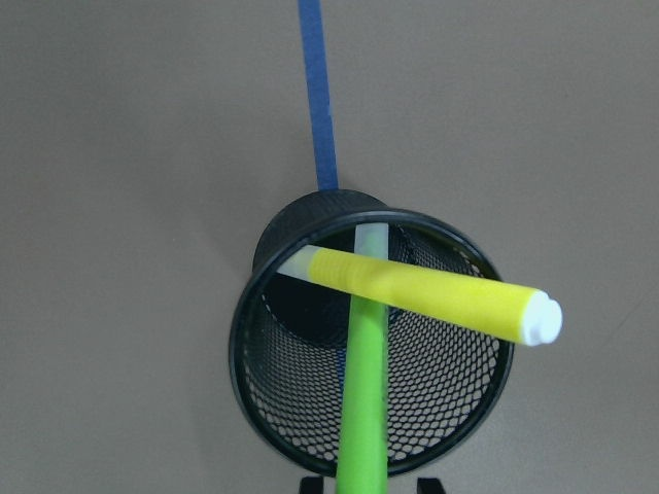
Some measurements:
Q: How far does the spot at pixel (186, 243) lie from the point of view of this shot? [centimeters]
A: 23 cm
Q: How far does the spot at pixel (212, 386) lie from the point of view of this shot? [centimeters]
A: 24 cm
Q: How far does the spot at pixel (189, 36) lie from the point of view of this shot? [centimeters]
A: 21 cm
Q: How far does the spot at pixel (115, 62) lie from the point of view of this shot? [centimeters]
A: 21 cm
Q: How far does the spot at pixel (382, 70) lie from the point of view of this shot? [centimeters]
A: 22 cm
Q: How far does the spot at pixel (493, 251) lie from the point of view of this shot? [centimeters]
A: 25 cm
